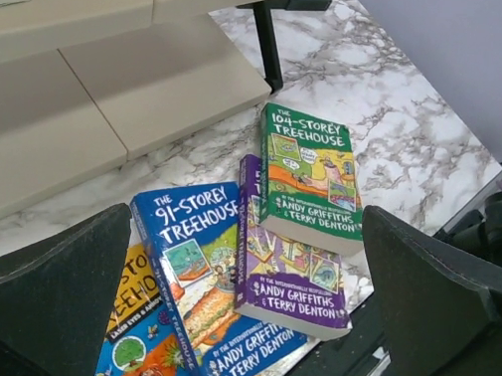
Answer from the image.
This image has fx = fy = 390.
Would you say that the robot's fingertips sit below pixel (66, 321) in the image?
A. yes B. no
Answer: B. no
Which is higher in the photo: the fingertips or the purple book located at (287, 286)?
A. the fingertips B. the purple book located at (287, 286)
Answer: A. the fingertips
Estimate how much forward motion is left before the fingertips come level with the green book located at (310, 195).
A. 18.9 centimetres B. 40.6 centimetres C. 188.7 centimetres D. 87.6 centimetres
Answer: A. 18.9 centimetres
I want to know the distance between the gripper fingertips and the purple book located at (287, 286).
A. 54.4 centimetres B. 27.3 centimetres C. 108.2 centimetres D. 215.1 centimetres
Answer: B. 27.3 centimetres
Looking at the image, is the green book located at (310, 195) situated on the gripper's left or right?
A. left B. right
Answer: B. right
